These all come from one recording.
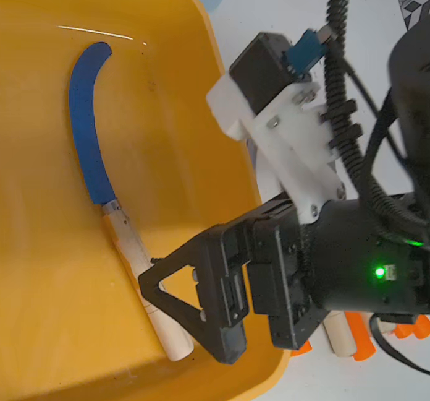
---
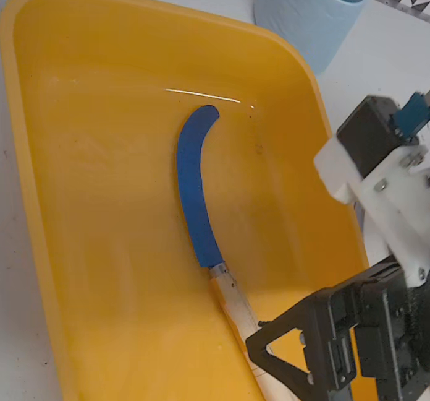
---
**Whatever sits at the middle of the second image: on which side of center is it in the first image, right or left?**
left

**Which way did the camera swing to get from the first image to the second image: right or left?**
left

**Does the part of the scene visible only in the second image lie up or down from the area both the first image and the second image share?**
up

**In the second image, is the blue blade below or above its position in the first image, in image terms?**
below

